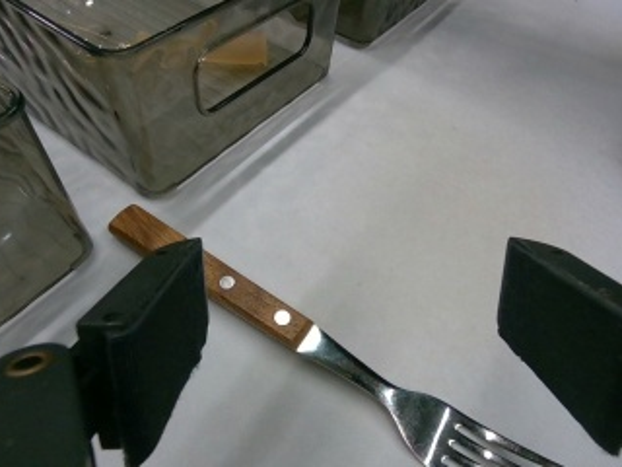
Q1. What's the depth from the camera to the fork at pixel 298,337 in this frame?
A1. roughly 15.7 cm

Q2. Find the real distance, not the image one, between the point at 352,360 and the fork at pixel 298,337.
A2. roughly 2.2 cm

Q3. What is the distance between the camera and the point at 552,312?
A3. roughly 8.2 cm

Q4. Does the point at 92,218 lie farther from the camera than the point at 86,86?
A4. yes

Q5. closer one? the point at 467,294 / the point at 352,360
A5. the point at 352,360

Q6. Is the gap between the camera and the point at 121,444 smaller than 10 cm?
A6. yes

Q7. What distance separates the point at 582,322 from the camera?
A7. roughly 7.5 cm

